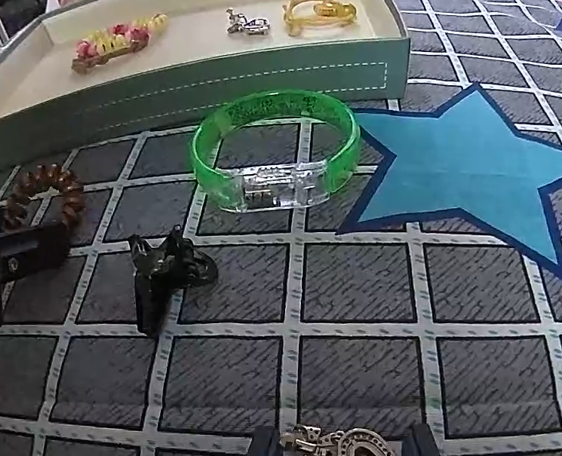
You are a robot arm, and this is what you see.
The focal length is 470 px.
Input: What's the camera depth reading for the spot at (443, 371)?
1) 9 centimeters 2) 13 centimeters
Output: 2) 13 centimeters
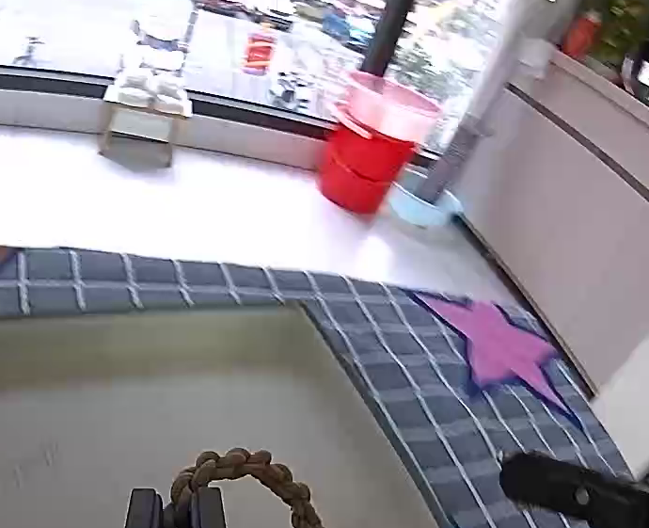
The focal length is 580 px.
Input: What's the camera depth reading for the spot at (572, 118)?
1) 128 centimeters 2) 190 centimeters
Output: 2) 190 centimeters
